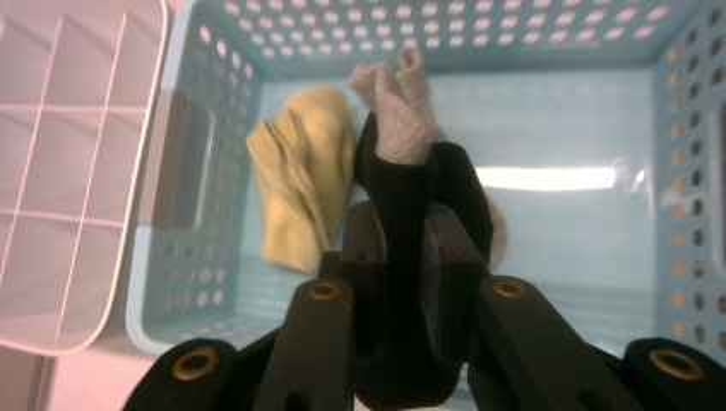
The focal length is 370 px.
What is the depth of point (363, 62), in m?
0.260
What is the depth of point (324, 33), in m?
0.236
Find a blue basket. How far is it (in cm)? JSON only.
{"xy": [550, 112], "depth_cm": 23.9}
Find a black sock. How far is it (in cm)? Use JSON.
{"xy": [408, 213], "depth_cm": 9.3}
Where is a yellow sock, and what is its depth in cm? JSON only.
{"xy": [303, 182], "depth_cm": 22.1}
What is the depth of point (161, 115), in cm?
21.4
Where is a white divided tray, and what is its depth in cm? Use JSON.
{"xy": [62, 163], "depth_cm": 31.5}
